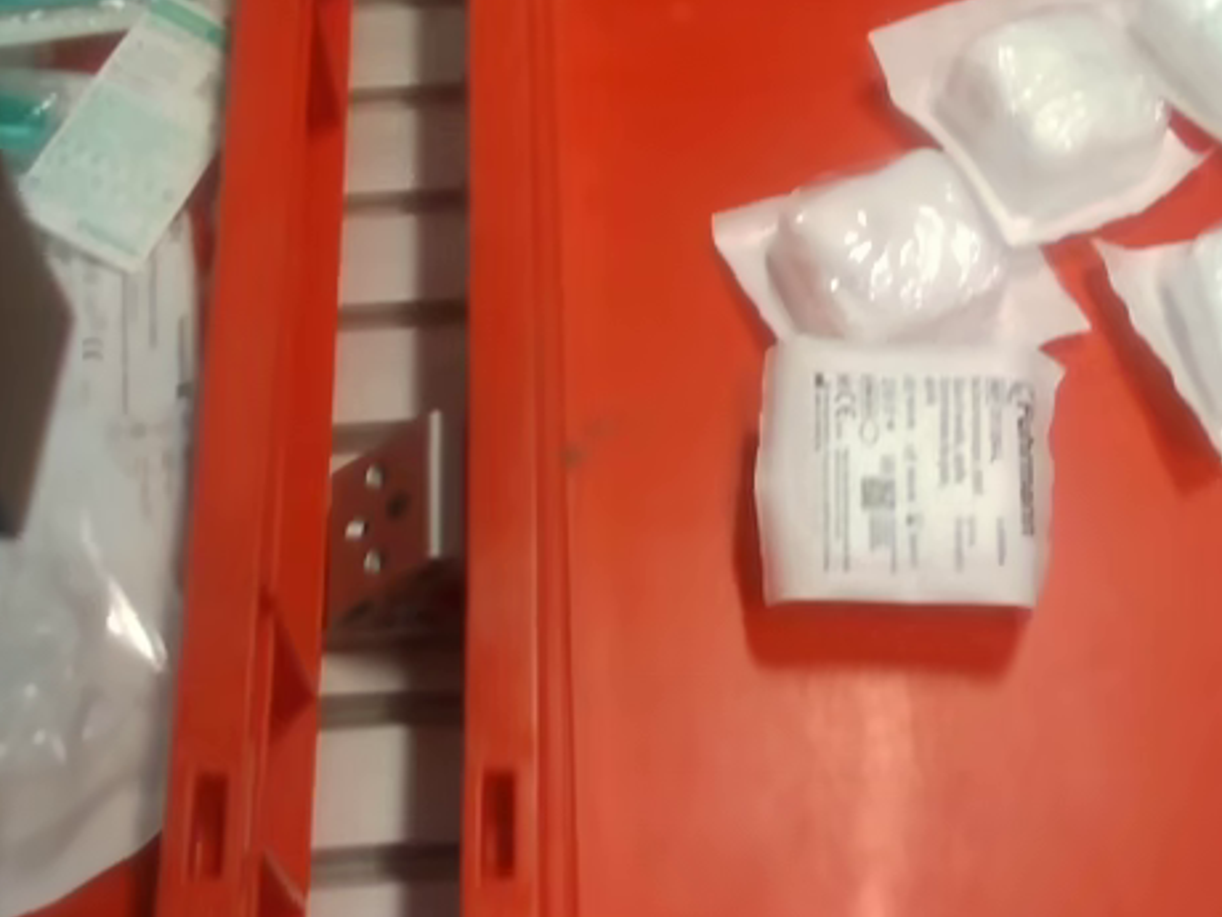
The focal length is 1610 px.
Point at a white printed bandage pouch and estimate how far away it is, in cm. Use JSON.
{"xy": [904, 479], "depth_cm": 40.2}
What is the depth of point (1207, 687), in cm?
41.0
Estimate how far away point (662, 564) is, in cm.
42.5
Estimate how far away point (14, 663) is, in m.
0.382
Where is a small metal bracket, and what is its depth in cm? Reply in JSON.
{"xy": [397, 514], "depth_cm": 39.7}
